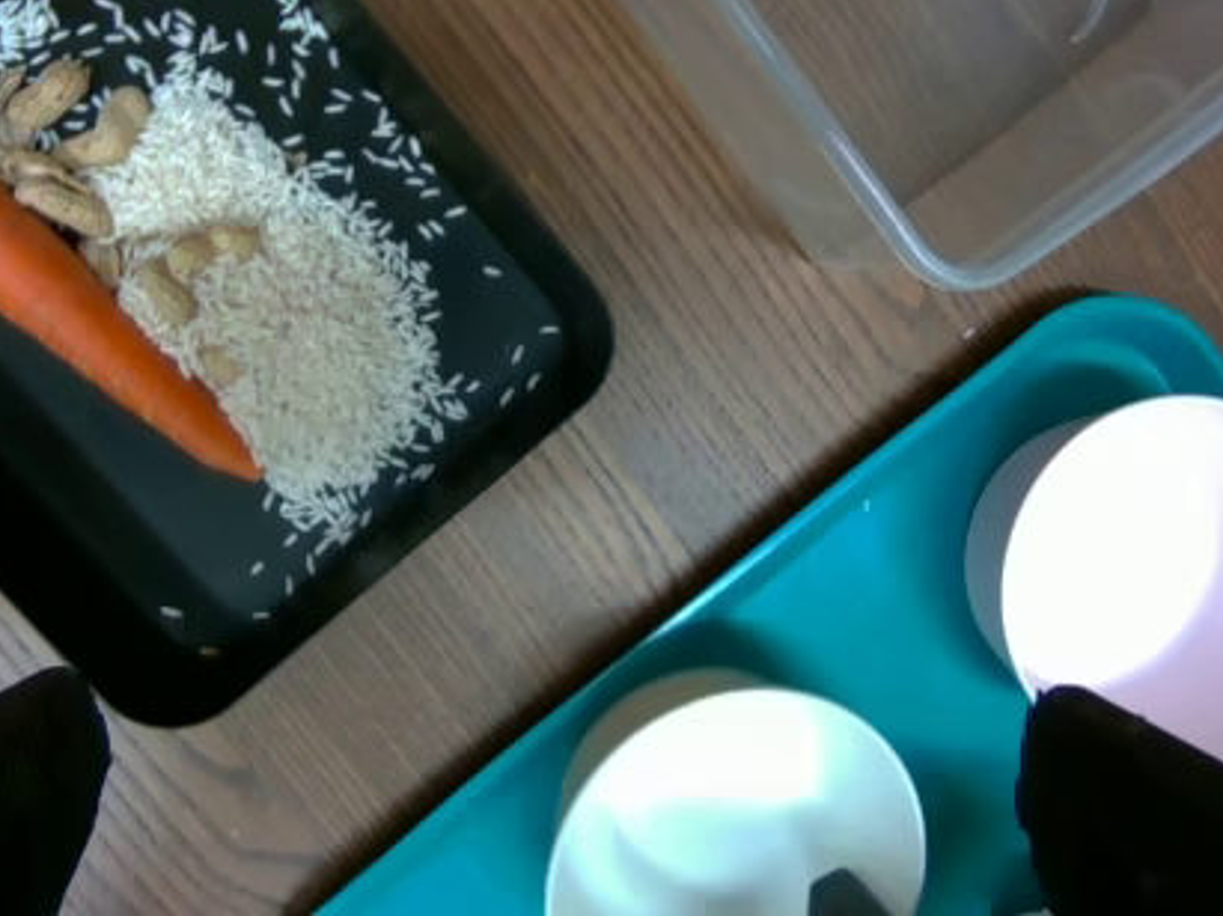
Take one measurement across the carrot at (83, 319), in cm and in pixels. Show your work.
Physical span ≈ 2.5 cm
Opposite edges: (53, 353), (109, 291)
Span in pixels = √((109 − 53)² + (353 − 291)²) = 84 px
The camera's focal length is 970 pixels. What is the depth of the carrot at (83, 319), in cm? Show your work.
Depth = focal length × physical span ÷ span in pixels = 970 × 2.5 ÷ 84 = 28.9 cm
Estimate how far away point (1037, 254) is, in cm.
23.8
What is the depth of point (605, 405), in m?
0.328
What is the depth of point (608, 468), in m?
0.330
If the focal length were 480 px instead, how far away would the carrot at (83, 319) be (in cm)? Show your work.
Depth = focal length × physical span ÷ span in pixels = 480 × 2.5 ÷ 84 = 14.3 cm
